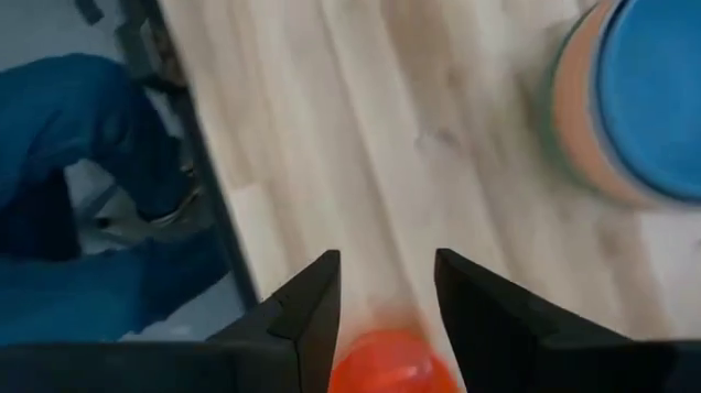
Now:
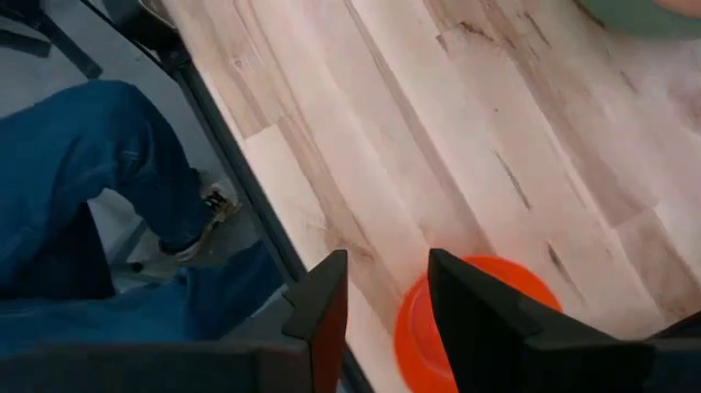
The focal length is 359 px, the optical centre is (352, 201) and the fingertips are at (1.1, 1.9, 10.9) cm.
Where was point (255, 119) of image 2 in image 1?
[244, 174]
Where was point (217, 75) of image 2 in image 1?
[217, 130]
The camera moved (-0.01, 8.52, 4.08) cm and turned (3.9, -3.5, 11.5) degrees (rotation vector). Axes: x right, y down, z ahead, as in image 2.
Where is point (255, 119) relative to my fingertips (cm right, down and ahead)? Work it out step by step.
Same point in image 1: (244, 174)
Lens distortion: small
Without the rotation = (244, 174) rotated by (-3.9, 3.5, -11.5) degrees = (267, 218)
Shift in y = 218 - 119 = 99 px
Pixels from centre = 218 - 201 = 17 px
Depth = (focal length × move down - pixels from centre × move ahead) / shift = (359 × 8.52 - 17 × 4.08) / 99 = (3058.68 - 69.36) / 99 = 2989.32 / 99 = 30.2 cm
Right of the camera = (x - centre x) × depth / focal length = (255 - 352) × 30.2 / 359 = -8.2 cm
Down from the camera = (y - centre y) × depth / focal length = (119 - 201) × 30.2 / 359 = -6.9 cm
From the fingertips = (right, down, depth) - fingertips = (-8.2, -6.9, 30.2) - (1.1, 1.9, 10.9) = (-9.3, -8.8, 19.3) cm
Would closing now pinch that exact spot? no
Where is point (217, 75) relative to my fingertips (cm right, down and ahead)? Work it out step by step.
Same point in image 1: (217, 130)
Lens distortion: small
Without the rotation = (217, 130) rotated by (-3.9, 3.5, -11.5) degrees = (234, 181)
Shift in y = 181 - 75 = 106 px
Pixels from centre = 181 - 201 = -20 px
Depth = (focal length × move down - pixels from centre × move ahead) / shift = (359 × 8.52 - (-20) × 4.08) / 106 = (3058.68 - (-81.6)) / 106 = 3140.28 / 106 = 29.6 cm
Right of the camera = (x - centre x) × depth / focal length = (217 - 352) × 29.6 / 359 = -11.1 cm
Down from the camera = (y - centre y) × depth / focal length = (75 - 201) × 29.6 / 359 = -10.4 cm
From the fingertips = (right, down, depth) - fingertips = (-11.1, -10.4, 29.6) - (1.1, 1.9, 10.9) = (-12.2, -12.3, 18.7) cm
Would closing now pinch that exact spot? no
